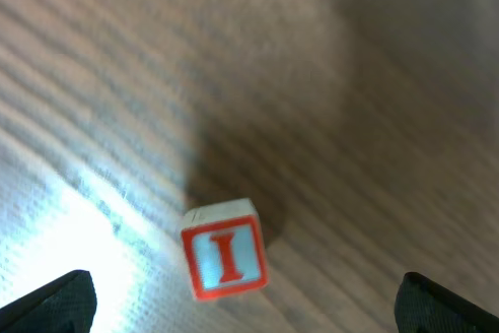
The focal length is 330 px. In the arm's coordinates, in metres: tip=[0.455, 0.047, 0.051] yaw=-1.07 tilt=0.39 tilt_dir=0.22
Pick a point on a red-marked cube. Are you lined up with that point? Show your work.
Red-marked cube: at (221, 226)
Spot straight below the gripper: (231, 254)
Offset right in the image ≈ -0.004 m
Offset up in the image ≈ 0.010 m
Image right, in the arm's axes = (cos(yaw), sin(yaw)) = (cos(-1.07), sin(-1.07)) = (0.480, -0.877)
Image up, in the arm's axes = (-sin(yaw), cos(yaw)) = (0.877, 0.480)
Move = offset right × image right + offset up × image up = -0.004 × (0.480, -0.877) + 0.010 × (0.877, 0.480) = (0.007, 0.008) m
Goal = tip + move = (0.455, 0.047) + (0.007, 0.008) = (0.462, 0.055) m
Distance to move = √(0.007² + 0.008²) = 0.011 m
Lined up (within 0.02 m)? 0.011 < 0.02, so yes
